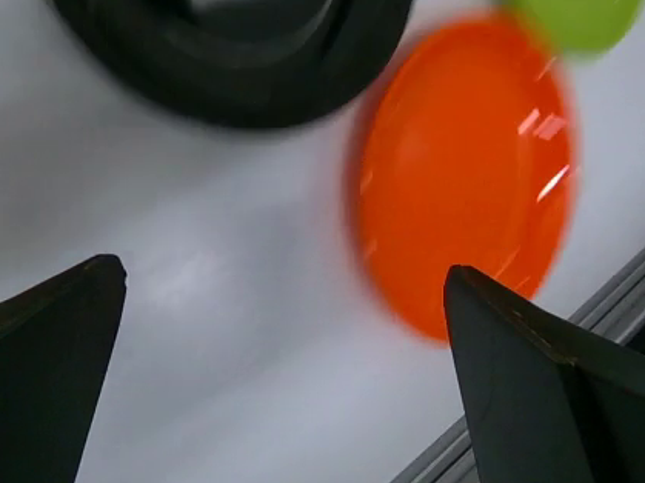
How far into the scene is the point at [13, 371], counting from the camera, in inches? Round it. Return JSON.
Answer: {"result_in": 4}
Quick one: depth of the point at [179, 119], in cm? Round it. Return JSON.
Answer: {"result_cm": 19}
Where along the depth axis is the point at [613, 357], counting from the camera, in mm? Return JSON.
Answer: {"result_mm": 89}
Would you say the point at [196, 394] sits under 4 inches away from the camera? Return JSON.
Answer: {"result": false}
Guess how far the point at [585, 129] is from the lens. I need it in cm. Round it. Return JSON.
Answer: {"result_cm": 34}
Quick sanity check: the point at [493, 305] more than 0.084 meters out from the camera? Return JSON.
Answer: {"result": true}
